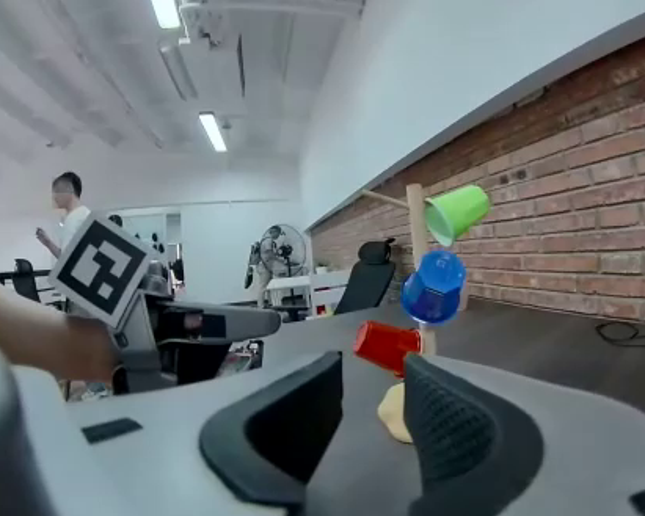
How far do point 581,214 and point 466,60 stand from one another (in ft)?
2.061

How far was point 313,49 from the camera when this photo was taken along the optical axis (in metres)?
2.047

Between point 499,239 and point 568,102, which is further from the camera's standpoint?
point 499,239

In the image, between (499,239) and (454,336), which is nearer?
(454,336)

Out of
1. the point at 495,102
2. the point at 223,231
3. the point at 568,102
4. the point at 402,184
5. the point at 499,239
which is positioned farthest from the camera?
the point at 223,231

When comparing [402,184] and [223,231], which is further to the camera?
[223,231]

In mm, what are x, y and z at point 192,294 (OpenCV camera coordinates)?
(-2729, 769, 4830)

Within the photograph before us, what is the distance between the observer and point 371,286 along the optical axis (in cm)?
135.7

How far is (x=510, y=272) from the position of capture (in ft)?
2.166

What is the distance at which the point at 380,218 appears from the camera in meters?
1.669

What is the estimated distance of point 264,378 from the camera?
8.9 centimetres

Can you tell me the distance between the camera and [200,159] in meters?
4.725

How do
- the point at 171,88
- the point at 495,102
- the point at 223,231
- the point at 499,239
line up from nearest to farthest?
the point at 495,102 → the point at 499,239 → the point at 171,88 → the point at 223,231

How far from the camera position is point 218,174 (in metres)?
4.814

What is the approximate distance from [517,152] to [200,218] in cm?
533.8

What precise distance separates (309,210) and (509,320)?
3.607m

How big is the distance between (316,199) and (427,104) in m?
2.559

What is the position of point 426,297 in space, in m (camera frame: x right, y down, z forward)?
(0.102, 0.041, 0.220)

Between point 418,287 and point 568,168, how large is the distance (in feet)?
2.161

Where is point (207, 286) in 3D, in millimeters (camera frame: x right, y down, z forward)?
(-2383, 599, 4864)

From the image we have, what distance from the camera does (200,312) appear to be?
0.187 meters

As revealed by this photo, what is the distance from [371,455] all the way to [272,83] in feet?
11.884

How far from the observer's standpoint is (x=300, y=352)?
629 mm
